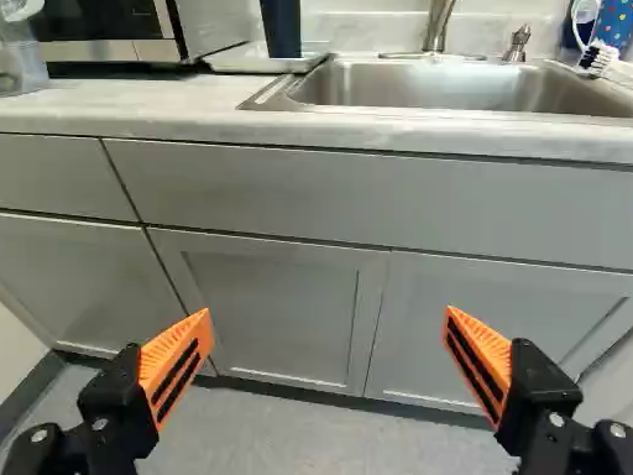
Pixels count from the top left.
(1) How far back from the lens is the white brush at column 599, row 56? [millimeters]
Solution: ~521 mm
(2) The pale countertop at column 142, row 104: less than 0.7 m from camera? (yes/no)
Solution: Yes
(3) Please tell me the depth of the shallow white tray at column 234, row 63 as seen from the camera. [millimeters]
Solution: ~606 mm
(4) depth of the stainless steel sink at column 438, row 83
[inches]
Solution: ~28.6 in
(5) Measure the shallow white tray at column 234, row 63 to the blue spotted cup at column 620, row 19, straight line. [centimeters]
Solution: ~79.4 cm
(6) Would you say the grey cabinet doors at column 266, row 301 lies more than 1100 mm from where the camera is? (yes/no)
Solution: No
